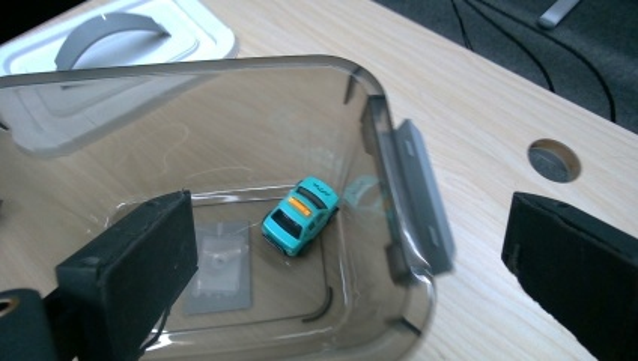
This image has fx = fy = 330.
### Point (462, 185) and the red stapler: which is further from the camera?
not in this picture

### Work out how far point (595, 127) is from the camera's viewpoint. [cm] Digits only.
33.5

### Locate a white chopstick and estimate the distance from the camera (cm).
not visible

